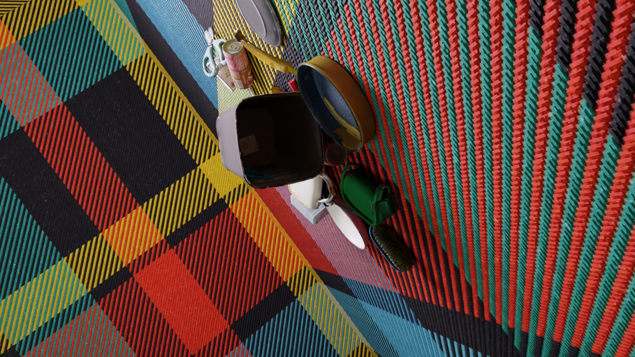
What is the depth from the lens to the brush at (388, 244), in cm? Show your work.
Edge pixels: (376, 225), (410, 269)
Physical size parallel to the image plane ≈ 13.7 cm
Size in pixels = √((410 - 376)² + (269 - 225)²) = 56 px
Focal length ≈ 460 px
Depth = focal length · physical size / size in pixels = 460 · 13.7 / 56 = 112.5 cm
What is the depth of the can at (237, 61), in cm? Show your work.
Edge pixels: (230, 39), (246, 88)
Physical size parallel to the image plane ≈ 14.2 cm
Size in pixels = √((246 - 230)² + (88 - 39)²) = 52 px
Depth = focal length · physical size / size in pixels = 460 · 14.2 / 52 = 125.6 cm
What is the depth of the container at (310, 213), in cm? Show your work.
Edge pixels: (291, 194), (319, 221)
Physical size parallel to the image plane ≈ 12.7 cm
Size in pixels = √((319 - 291)² + (221 - 194)²) = 39 px
Depth = focal length · physical size / size in pixels = 460 · 12.7 / 39 = 149.8 cm
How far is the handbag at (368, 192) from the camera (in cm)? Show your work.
Edge pixels: (341, 170), (395, 212)
Physical size parallel to the image plane ≈ 15.0 cm
Size in pixels = √((395 - 341)² + (212 - 170)²) = 68 px
Depth = focal length · physical size / size in pixels = 460 · 15.0 / 68 = 101.5 cm
